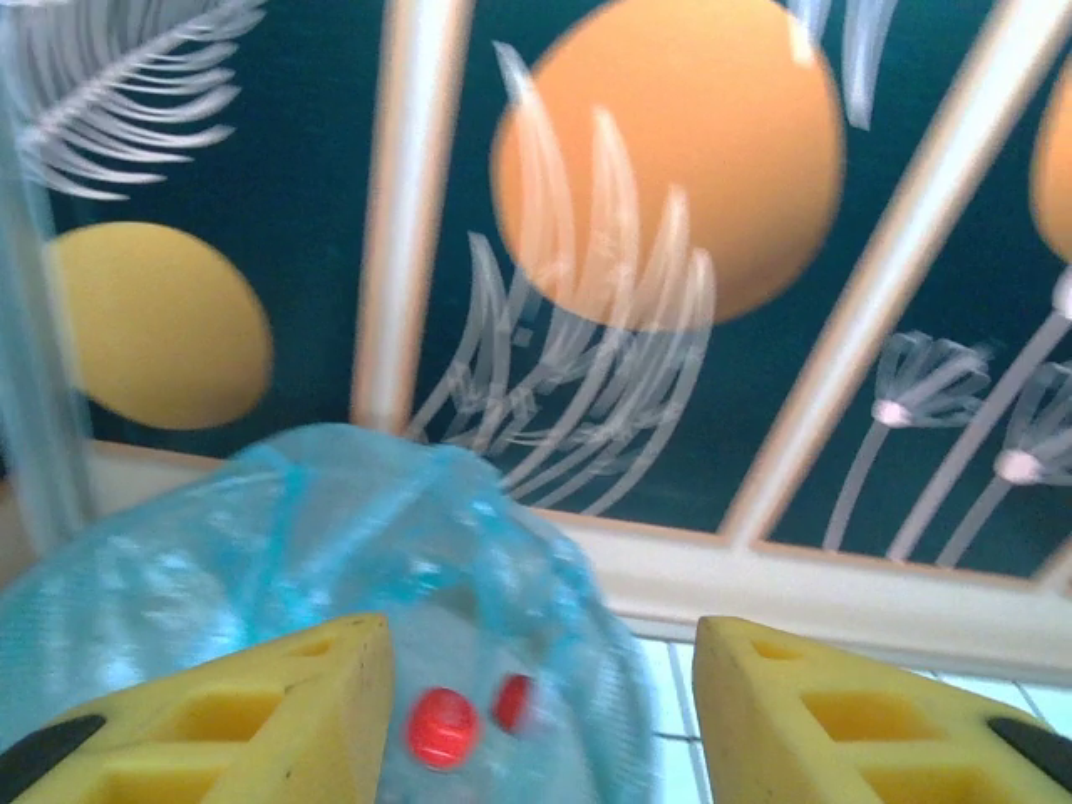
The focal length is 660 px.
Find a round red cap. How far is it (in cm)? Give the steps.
Pixel: (444, 721)
Edge pixels: (413, 714), (474, 745)
Span in the image = sqrt((474 - 413)^2 + (745 - 714)^2) = 68 px
True span: about 2.9 cm
Distance = focal length * true span / span in the image = 660 * 2.9 / 68 = 28.1 cm
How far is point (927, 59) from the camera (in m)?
0.400
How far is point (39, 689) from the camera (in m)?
0.257
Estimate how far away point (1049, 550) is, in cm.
65.5
